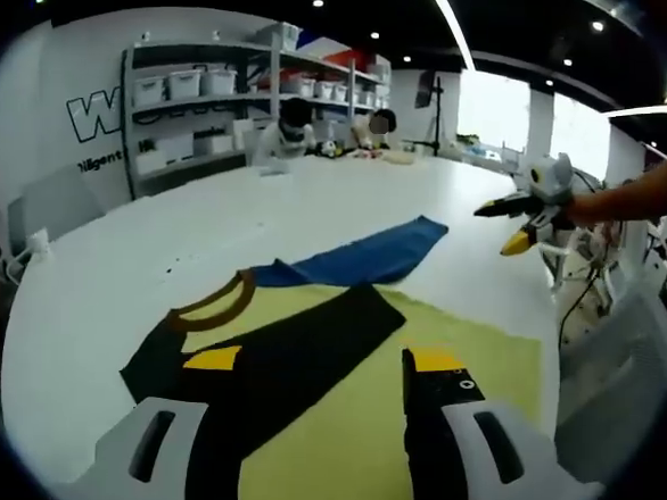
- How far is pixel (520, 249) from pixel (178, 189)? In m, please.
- Approximately 1.040 meters
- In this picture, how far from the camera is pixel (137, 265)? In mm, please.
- Approximately 347 millimeters
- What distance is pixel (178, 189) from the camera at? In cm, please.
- Approximately 78.5 centimeters
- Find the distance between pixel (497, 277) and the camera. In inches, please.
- Approximately 14.0 inches
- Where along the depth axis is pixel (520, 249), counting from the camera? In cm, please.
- Approximately 25.7 centimeters
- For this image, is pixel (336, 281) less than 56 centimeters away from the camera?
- Yes
